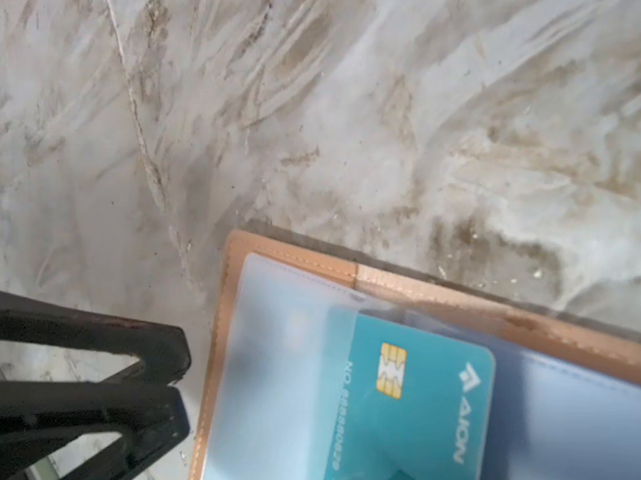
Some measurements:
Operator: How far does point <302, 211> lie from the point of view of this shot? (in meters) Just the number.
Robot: 0.148
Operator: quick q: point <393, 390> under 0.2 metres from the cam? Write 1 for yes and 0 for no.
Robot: 1
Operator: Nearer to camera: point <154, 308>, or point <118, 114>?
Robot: point <154, 308>
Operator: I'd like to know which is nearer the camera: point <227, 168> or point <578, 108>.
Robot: point <578, 108>
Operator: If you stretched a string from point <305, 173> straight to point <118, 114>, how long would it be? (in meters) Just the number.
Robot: 0.155
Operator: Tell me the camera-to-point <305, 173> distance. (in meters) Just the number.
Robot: 0.149
